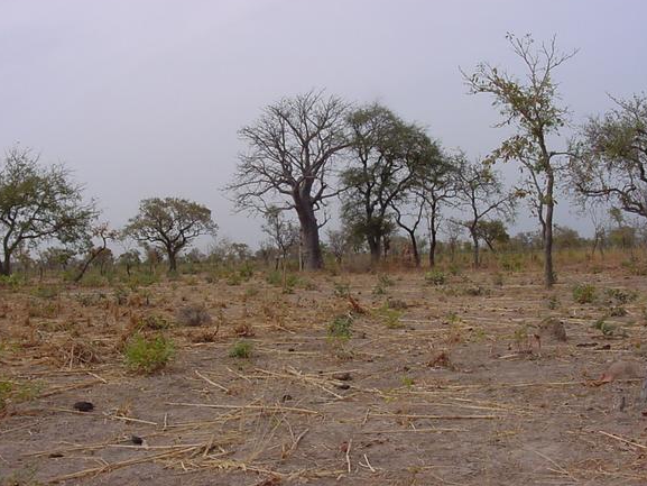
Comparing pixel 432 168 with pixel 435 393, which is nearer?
pixel 435 393

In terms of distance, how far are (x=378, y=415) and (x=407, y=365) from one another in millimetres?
1539

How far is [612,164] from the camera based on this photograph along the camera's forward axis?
70.2 feet

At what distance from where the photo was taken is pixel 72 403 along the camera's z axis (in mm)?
4645

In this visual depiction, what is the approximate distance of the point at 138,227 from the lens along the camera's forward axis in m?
39.0

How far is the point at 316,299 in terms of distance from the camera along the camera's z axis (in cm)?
1223

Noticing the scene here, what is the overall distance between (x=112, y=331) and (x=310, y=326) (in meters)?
2.41

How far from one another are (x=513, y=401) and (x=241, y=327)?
13.0ft

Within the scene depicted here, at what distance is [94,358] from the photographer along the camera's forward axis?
238 inches

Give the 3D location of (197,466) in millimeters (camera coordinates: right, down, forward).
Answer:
(-645, 1146, 3324)

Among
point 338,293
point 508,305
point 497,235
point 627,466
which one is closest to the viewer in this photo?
point 627,466

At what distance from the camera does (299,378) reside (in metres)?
5.21

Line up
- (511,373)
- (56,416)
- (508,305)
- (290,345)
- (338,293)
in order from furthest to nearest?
1. (338,293)
2. (508,305)
3. (290,345)
4. (511,373)
5. (56,416)

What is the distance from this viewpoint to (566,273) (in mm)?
18814

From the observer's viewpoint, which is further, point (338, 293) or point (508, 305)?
point (338, 293)

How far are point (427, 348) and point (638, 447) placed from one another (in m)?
3.07

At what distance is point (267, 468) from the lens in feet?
10.7

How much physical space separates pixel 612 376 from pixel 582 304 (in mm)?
5297

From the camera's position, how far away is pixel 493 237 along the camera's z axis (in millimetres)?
35496

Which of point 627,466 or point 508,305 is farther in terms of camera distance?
point 508,305

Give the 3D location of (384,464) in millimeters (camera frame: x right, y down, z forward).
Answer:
(306, 1116, 3278)

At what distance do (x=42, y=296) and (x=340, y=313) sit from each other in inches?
295

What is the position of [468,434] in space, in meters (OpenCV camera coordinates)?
(0.83, 1.10, 3.72)
